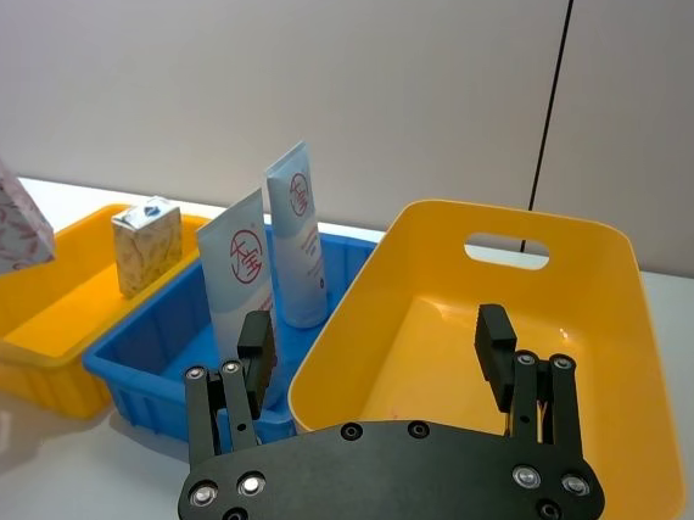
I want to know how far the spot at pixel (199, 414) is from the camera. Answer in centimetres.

Approximately 14.4 centimetres.

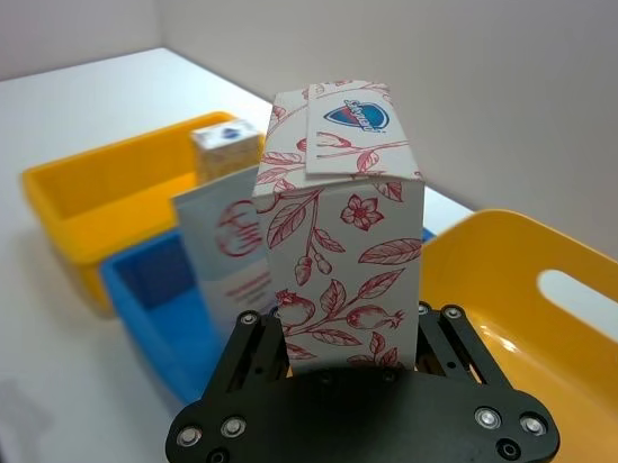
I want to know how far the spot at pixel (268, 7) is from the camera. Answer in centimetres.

Approximately 64.9 centimetres.

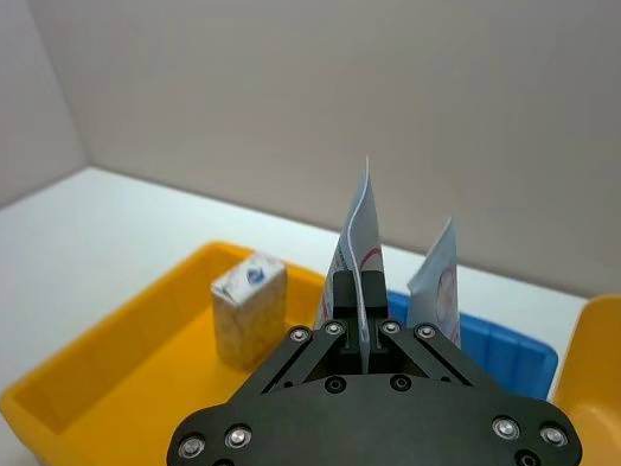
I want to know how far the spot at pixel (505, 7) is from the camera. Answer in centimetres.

Approximately 37.8 centimetres.

